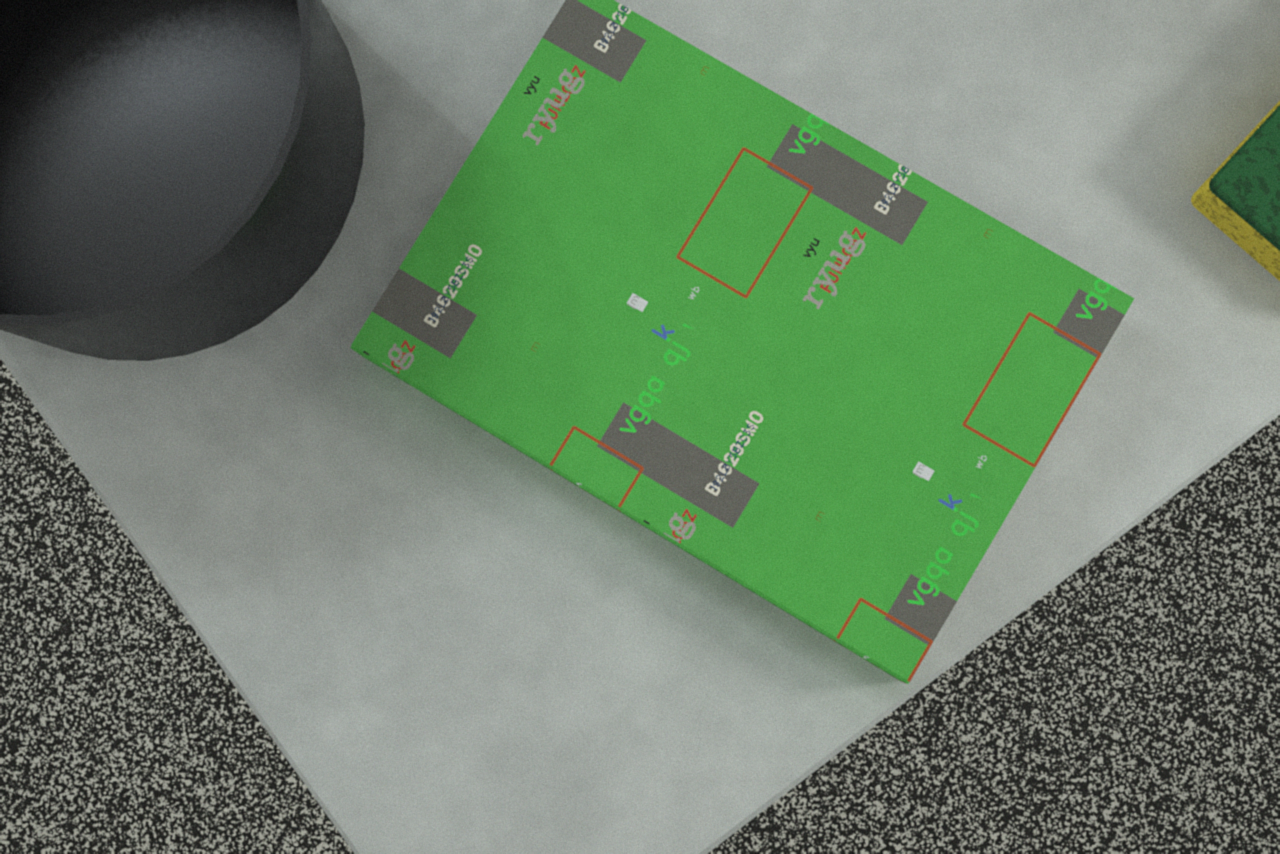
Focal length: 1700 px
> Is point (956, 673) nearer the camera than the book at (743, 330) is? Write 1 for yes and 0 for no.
0
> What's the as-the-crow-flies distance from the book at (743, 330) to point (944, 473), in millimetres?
84 millimetres.
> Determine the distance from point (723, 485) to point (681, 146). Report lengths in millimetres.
119 millimetres.
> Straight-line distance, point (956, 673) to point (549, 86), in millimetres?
836 millimetres.
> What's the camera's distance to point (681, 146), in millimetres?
590 millimetres.
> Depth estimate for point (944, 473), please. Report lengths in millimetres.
575 millimetres.
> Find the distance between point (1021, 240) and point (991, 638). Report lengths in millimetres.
787 millimetres.
